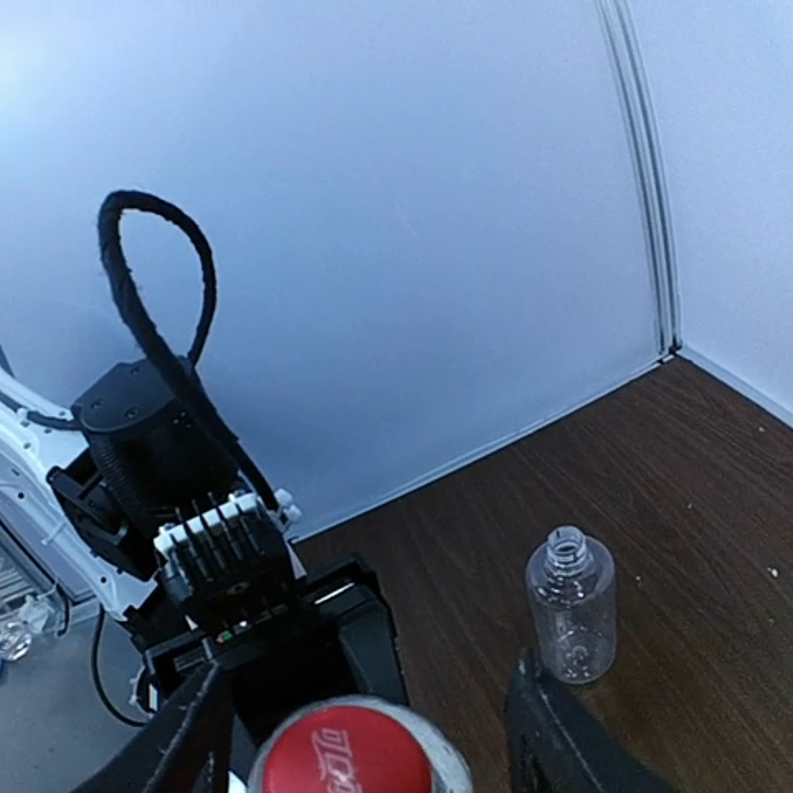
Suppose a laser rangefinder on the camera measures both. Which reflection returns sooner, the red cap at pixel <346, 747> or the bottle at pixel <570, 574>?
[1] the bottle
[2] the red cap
2
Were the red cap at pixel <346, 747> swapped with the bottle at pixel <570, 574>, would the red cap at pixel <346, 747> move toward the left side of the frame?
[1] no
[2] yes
1
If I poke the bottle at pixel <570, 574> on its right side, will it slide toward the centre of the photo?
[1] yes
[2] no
1
